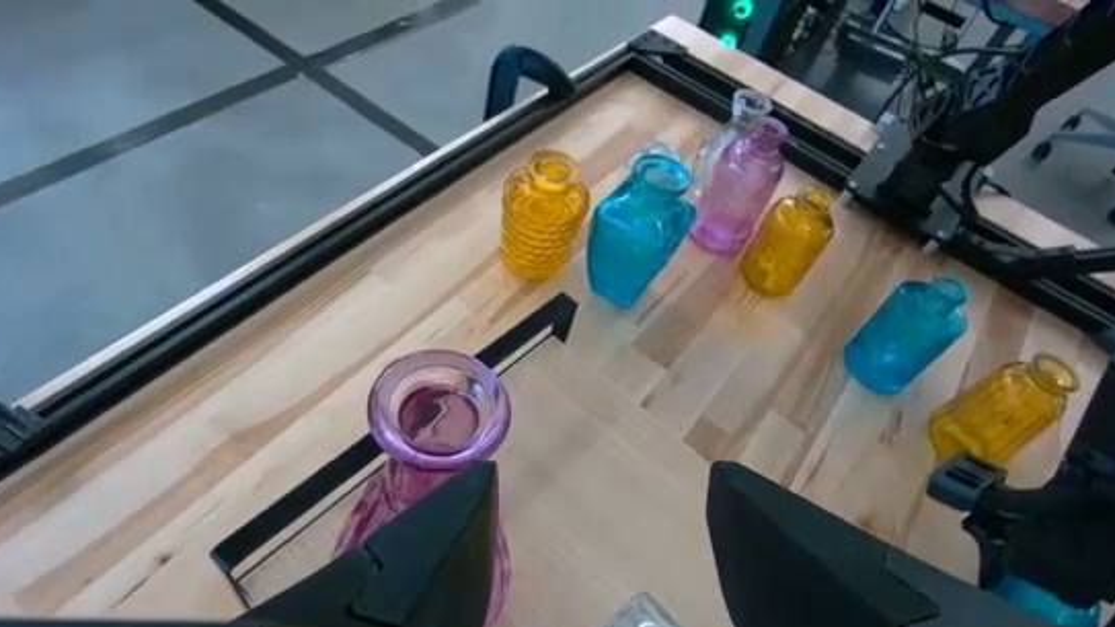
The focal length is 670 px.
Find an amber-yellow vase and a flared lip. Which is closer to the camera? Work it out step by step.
Amber-yellow vase: pixel (545, 194), depth ≈ 53.2 cm
Flared lip: pixel (491, 432), depth ≈ 16.5 cm
Comparison: 16.5 < 53.2
Closer: flared lip
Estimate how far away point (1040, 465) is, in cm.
58.4
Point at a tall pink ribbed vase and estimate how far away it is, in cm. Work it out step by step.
Location: (746, 173)
Edges: (711, 249), (770, 118)
Size in the image = √((770 − 711)² + (249 − 118)²) = 144 px
Physical size ≈ 13.0 cm
Depth = focal length × physical size ÷ size in the image = 670 × 13.0 ÷ 144 = 60.5 cm
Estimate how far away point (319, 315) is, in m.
0.53
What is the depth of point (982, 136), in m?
0.65
